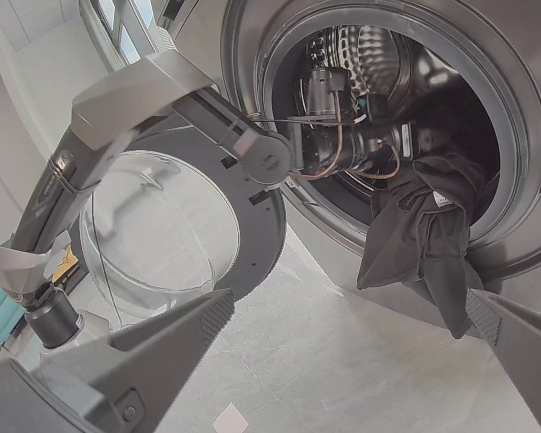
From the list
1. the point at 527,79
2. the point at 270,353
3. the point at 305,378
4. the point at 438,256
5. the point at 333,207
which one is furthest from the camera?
the point at 270,353

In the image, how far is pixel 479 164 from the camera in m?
0.231

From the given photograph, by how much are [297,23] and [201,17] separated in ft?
0.528

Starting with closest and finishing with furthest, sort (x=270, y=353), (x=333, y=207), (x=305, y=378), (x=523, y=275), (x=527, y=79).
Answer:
(x=527, y=79) < (x=523, y=275) < (x=333, y=207) < (x=305, y=378) < (x=270, y=353)

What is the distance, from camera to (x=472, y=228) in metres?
0.210

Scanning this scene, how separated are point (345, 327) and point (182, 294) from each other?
39.0 centimetres

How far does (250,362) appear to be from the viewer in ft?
2.275

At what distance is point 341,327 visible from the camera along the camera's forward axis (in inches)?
24.06

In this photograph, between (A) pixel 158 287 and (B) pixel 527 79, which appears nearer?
(B) pixel 527 79

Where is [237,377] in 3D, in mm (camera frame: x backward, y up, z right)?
(-681, -455, -114)

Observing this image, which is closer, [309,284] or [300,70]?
[300,70]

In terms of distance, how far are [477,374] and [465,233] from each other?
35.8 cm

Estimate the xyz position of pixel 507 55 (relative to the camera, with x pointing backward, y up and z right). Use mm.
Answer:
(-84, 95, 140)

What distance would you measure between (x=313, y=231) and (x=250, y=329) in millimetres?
458

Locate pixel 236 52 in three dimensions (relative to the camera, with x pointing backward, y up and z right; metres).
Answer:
(-0.270, 0.196, -0.053)

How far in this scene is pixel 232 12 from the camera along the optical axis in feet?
0.728

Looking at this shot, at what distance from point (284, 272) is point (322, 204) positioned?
54.2 cm

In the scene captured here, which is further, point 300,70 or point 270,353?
point 270,353

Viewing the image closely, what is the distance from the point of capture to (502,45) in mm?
82

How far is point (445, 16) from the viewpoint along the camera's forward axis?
3.81 inches

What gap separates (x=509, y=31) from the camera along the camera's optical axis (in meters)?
0.073

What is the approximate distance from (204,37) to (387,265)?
40.2cm

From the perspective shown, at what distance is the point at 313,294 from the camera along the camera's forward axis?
74.1 centimetres
